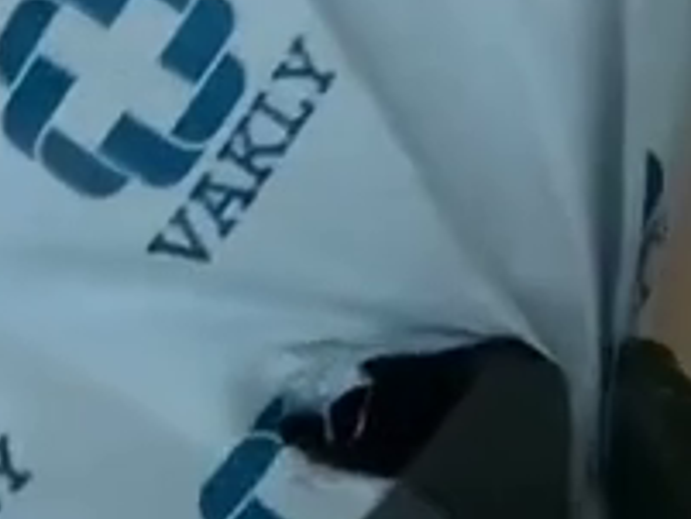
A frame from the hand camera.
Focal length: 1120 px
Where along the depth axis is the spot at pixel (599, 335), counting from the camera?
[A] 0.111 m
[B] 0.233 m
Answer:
A
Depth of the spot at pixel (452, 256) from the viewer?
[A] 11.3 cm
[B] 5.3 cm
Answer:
A
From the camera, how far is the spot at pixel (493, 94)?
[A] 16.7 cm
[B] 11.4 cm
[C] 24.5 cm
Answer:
B
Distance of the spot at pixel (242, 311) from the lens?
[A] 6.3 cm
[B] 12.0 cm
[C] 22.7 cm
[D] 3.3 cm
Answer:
B
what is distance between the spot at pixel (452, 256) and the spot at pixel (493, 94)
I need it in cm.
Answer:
1.7 cm
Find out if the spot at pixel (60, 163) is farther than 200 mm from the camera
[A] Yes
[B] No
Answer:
B
